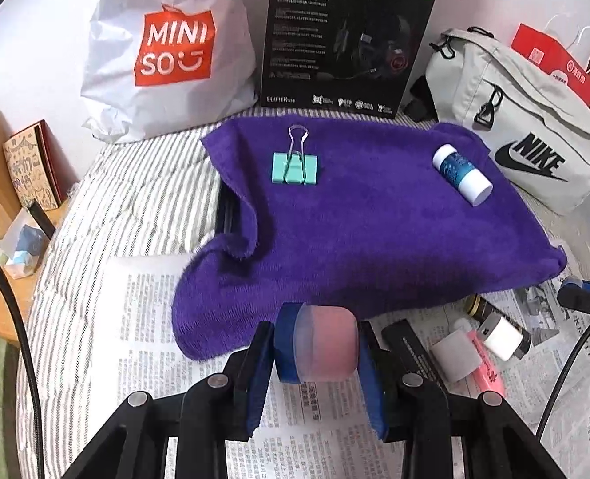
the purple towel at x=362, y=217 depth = 23.8 centimeters
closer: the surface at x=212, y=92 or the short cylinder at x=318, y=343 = The short cylinder at x=318, y=343
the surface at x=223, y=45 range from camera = 22.8 centimeters
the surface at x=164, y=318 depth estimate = 17.0 centimeters
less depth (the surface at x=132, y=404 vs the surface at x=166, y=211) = The surface at x=132, y=404
